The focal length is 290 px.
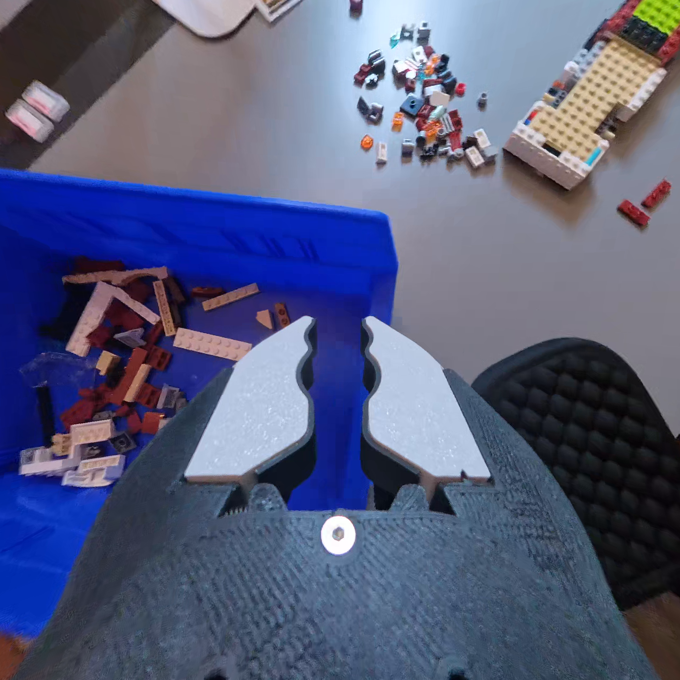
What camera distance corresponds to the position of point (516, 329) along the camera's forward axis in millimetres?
229

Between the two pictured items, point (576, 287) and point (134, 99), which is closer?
point (576, 287)

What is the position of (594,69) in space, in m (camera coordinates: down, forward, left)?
(-0.210, 0.221, -0.197)

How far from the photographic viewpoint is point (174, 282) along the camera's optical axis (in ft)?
0.777

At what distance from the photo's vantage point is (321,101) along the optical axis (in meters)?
0.256

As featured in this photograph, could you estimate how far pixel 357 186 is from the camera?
0.811 ft

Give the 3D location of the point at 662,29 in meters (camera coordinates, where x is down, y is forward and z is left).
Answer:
(-0.237, 0.218, -0.246)

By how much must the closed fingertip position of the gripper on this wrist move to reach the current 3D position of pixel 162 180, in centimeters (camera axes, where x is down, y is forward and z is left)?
(-13.5, 11.3, 16.0)

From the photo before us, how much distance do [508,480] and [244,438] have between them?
62mm

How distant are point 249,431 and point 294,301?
17.5 cm

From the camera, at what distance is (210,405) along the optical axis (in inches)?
3.15

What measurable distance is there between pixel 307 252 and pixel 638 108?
0.278 m

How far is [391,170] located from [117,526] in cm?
27.9

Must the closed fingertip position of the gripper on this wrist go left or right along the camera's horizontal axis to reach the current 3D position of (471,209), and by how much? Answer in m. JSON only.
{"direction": "right", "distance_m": 0.111}

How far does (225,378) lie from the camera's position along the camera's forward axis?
0.294 feet

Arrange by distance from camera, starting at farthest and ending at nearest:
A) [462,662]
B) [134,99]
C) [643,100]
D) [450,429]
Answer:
1. [134,99]
2. [643,100]
3. [450,429]
4. [462,662]

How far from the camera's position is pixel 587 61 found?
0.743ft

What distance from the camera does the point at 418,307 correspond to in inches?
9.24

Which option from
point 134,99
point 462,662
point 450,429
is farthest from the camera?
point 134,99

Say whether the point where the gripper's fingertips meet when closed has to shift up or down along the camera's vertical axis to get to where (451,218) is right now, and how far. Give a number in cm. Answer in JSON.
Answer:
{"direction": "up", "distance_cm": 9.3}

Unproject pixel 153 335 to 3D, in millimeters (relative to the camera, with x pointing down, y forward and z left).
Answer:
(-4, 236, 154)

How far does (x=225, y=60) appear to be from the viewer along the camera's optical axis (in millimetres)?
266

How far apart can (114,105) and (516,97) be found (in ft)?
1.193

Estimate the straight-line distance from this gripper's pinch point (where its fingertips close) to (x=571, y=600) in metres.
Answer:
0.117

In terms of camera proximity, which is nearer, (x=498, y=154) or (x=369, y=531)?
(x=369, y=531)

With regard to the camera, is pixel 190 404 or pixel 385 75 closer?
pixel 190 404
